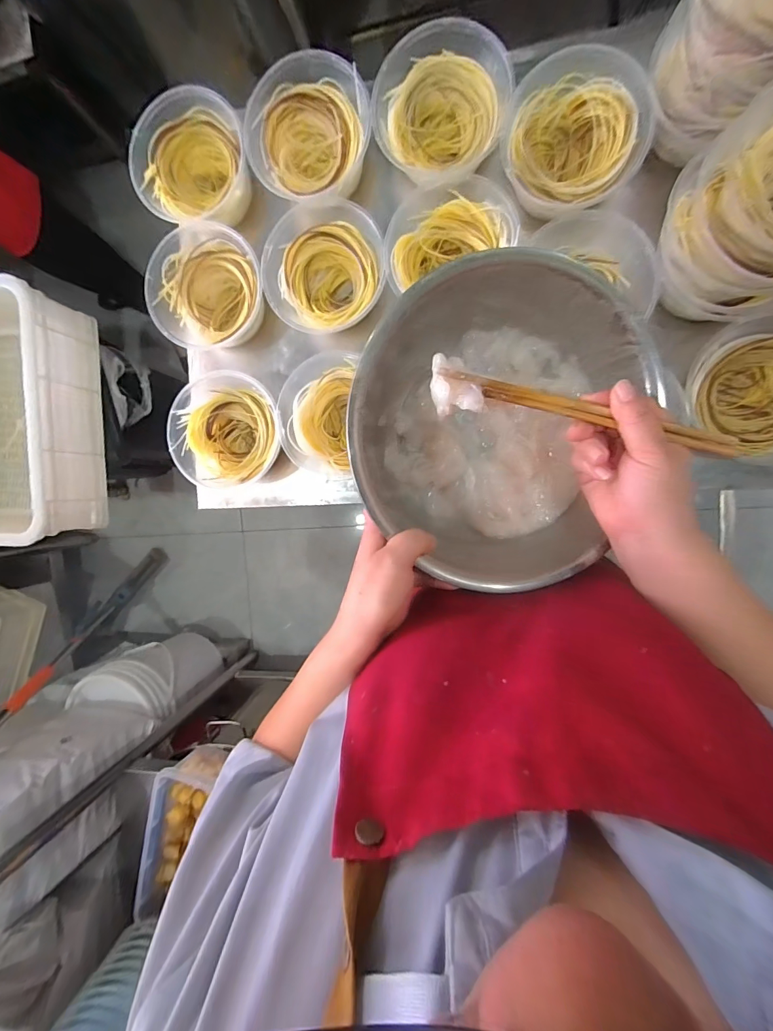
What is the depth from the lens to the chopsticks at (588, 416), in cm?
31.1
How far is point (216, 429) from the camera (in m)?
0.567
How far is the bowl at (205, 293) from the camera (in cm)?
59.5
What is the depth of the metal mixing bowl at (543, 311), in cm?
37.5
